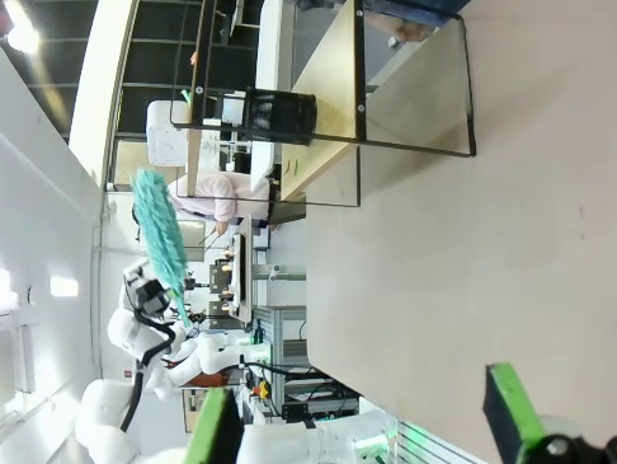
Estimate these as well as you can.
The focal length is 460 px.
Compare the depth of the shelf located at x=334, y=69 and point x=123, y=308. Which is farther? point x=123, y=308
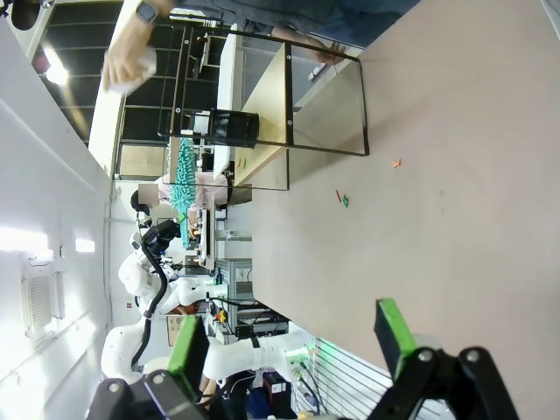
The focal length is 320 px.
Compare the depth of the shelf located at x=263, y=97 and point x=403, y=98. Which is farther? the shelf located at x=263, y=97
